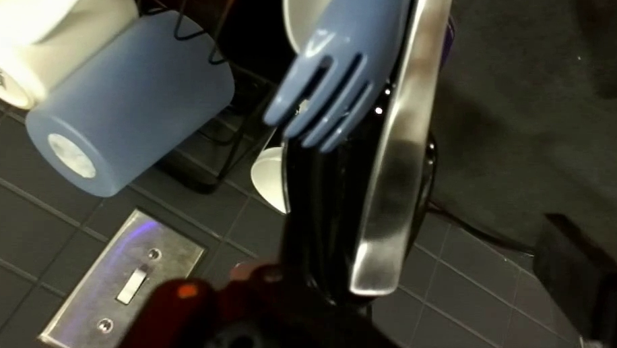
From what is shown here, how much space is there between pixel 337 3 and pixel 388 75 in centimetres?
2.4

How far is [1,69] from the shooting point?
1.059 ft

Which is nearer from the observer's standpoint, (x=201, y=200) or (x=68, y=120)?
(x=68, y=120)

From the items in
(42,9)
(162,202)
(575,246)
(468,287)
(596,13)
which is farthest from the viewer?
(468,287)

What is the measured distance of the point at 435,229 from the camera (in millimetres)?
494

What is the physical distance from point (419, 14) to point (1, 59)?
28.5cm

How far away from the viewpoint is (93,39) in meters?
0.350

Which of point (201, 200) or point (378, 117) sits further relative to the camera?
point (201, 200)

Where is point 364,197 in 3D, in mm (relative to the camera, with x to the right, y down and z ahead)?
(17, 7, 151)

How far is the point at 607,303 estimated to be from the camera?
0.118m

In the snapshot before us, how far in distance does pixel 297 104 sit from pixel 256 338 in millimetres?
63

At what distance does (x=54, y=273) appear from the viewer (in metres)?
0.368

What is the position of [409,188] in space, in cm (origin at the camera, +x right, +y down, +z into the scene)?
(3.2, 0.5, 15.3)

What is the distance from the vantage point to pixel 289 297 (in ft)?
0.360

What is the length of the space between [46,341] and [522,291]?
43.9cm

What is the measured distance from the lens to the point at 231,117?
43.6cm

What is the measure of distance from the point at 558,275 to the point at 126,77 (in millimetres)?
288

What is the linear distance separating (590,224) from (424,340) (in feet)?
0.599

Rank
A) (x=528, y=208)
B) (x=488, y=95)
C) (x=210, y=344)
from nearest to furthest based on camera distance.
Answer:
1. (x=210, y=344)
2. (x=488, y=95)
3. (x=528, y=208)

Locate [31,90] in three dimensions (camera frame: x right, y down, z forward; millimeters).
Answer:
(-177, -53, 329)

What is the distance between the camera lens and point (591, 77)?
1.030 feet

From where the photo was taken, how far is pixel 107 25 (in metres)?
0.358

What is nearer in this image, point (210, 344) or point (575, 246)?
point (210, 344)
